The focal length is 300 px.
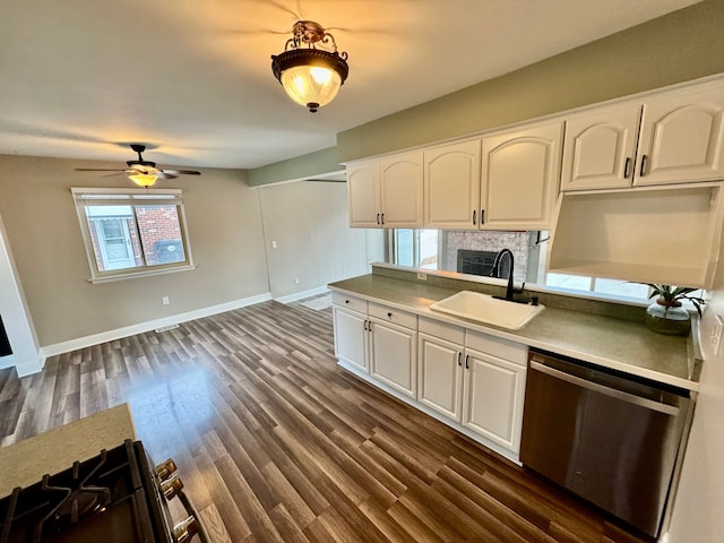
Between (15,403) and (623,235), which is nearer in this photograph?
(623,235)

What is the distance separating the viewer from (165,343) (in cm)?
406

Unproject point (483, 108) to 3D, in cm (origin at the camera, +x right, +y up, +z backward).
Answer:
(85, 115, -207)

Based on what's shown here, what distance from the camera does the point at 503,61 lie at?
178 cm

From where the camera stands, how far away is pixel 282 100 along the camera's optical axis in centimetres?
218

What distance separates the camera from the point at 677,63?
1396 millimetres

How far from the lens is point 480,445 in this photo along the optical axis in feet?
7.03

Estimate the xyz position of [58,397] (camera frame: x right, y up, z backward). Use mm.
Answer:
(-3026, -1257, -2941)

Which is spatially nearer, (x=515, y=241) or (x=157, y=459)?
(x=157, y=459)

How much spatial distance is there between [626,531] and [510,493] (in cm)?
55

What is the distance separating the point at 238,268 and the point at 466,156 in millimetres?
4474

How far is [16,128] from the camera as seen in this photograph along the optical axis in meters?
2.45

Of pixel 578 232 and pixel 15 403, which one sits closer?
pixel 578 232

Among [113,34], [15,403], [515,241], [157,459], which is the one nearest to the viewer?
[113,34]

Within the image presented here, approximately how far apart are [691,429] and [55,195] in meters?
5.93

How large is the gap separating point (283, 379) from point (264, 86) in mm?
2619

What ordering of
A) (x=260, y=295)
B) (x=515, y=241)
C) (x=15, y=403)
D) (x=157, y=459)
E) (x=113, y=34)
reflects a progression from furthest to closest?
(x=260, y=295) > (x=515, y=241) > (x=15, y=403) > (x=157, y=459) > (x=113, y=34)

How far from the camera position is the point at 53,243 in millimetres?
3678

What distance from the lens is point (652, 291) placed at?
1.83m

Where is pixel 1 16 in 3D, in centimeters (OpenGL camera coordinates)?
(-144, 102, -118)

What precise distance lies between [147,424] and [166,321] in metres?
2.59

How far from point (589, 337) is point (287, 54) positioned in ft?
6.75

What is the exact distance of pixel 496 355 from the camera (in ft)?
6.19
